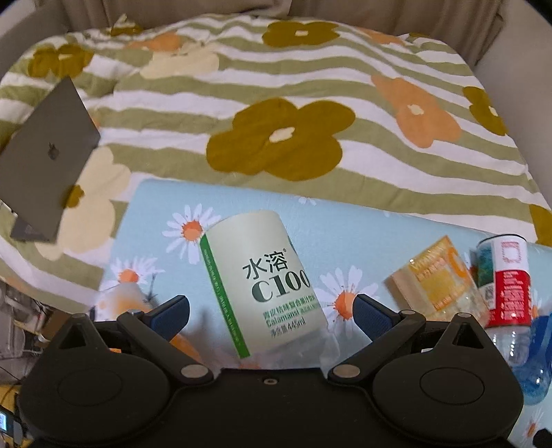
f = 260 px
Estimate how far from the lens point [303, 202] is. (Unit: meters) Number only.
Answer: 0.232
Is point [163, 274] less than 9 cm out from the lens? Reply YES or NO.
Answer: NO
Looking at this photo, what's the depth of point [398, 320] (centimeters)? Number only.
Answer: 9.6
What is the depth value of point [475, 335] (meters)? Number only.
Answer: 0.069
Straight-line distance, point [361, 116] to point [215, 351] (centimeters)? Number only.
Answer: 50.8
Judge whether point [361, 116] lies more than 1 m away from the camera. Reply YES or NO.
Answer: NO
